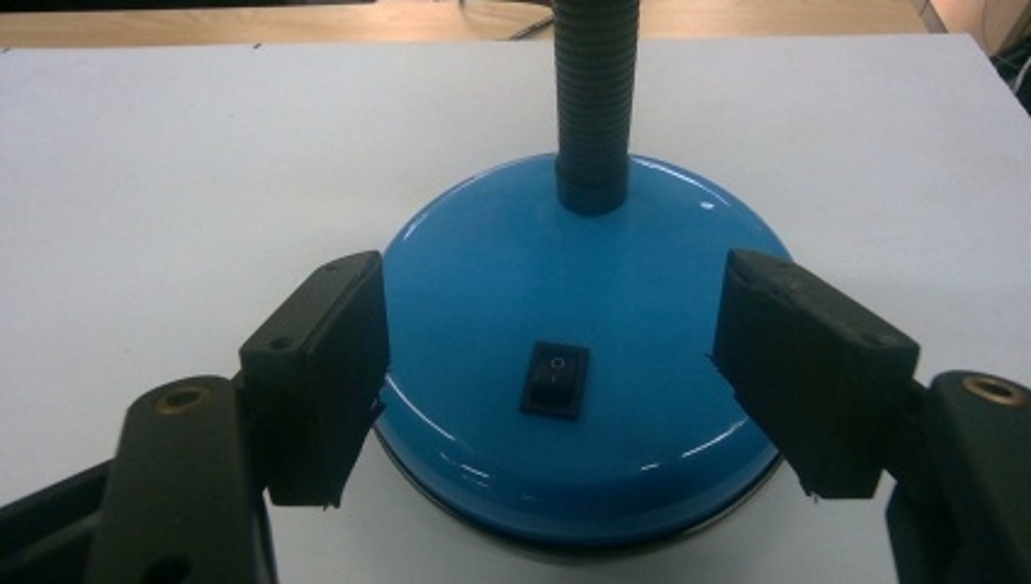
Operator: gripper aperture needed for the small switch at (553, 392) (centimetres)?
Robot: I'd say 1.4cm.
Operator: Where along the depth axis is the small switch at (553, 392), counting from the camera (centimetres)?
Robot: The camera is 13.8cm from the small switch at (553, 392).
